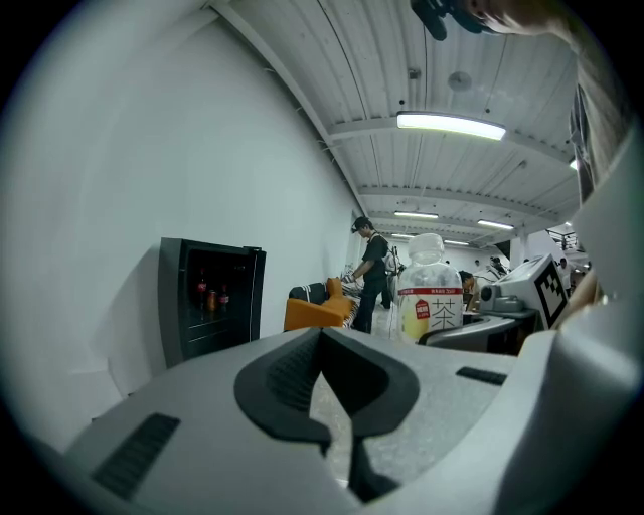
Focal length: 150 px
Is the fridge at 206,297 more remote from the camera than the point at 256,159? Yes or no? No
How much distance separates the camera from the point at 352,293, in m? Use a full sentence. Seen from the camera, the point at 352,293 lies at a depth of 2.949 metres.
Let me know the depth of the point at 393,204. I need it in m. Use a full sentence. The distance from the camera to the point at 393,204 is 3.926 metres.
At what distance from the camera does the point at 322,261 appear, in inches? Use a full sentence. The point at 322,261 sits 96.9 inches from the camera.
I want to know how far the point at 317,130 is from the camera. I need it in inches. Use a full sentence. The range from the camera to the point at 317,130 is 70.9 inches.
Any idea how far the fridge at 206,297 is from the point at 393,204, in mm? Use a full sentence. The point at 393,204 lies at a distance from the fridge at 206,297 of about 4501 millimetres.
